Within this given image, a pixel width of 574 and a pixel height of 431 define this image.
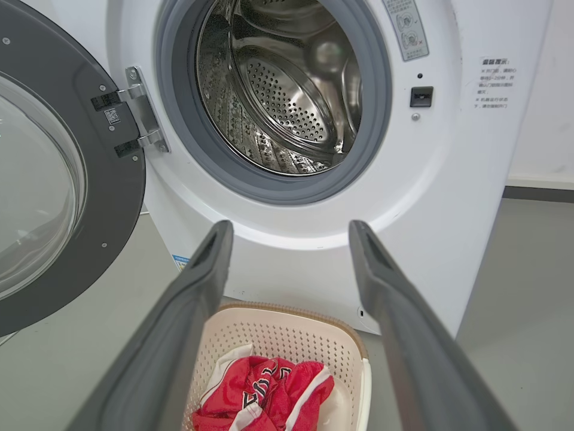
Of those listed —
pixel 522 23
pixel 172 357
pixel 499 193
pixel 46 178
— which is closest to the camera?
pixel 172 357

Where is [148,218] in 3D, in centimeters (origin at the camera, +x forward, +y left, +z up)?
(114.5, 54.3, -1.3)

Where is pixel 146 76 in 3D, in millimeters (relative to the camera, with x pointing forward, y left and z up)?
(451, 219, 216)

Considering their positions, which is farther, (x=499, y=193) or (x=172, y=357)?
(x=499, y=193)

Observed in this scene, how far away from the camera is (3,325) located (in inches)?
16.61

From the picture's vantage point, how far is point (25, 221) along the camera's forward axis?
0.396 meters

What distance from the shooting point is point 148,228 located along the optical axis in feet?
3.618

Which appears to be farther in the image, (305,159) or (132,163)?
(305,159)

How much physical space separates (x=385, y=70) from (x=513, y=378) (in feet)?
1.895

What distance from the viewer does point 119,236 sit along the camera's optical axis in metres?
0.494

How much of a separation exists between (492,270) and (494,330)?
0.567 feet

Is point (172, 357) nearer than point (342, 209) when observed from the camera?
Yes

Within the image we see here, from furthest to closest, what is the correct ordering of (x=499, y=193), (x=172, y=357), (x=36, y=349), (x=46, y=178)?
(x=36, y=349) > (x=46, y=178) > (x=499, y=193) > (x=172, y=357)

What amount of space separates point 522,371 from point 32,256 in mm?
839

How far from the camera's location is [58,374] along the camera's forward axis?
661mm

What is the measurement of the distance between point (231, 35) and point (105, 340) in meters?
0.820

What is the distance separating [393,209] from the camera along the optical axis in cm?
41.6

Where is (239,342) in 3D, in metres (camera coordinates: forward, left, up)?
(0.588, 0.096, -0.252)

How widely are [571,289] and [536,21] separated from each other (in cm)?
66.4

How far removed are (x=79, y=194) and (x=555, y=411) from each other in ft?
2.728

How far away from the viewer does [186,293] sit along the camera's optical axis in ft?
0.261

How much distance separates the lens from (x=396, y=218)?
1.339 ft

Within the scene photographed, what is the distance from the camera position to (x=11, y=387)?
0.649 meters
